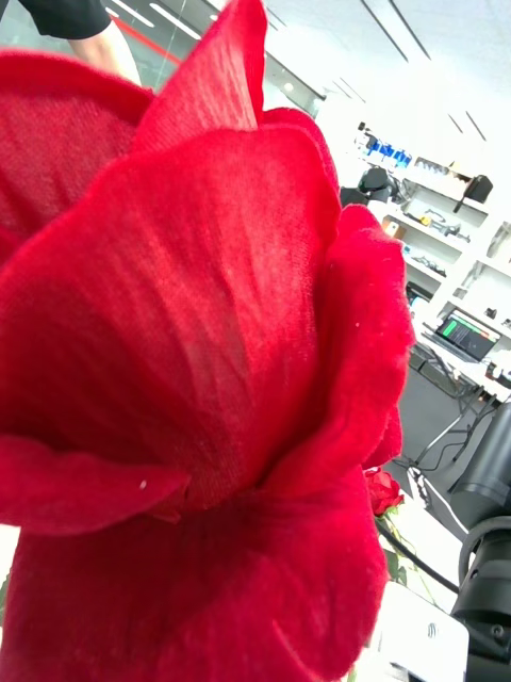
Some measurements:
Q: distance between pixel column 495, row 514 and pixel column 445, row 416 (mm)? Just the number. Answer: 3864
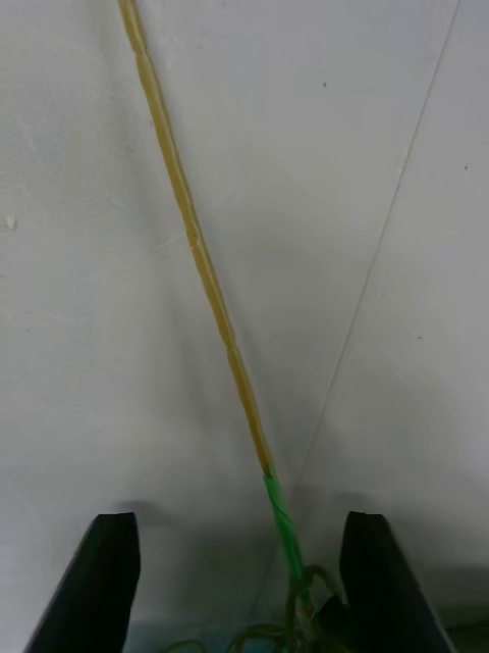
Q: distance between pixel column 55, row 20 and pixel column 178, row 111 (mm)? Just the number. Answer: 24
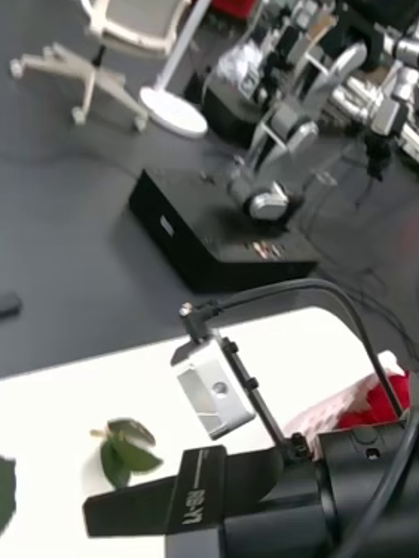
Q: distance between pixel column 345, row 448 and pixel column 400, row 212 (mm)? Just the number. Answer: 4342
